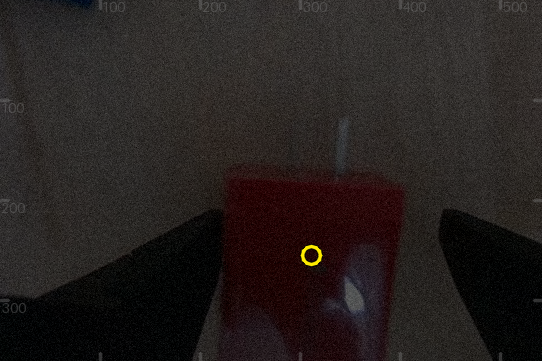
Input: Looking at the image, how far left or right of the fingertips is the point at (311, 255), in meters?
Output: Left 0.007 m.
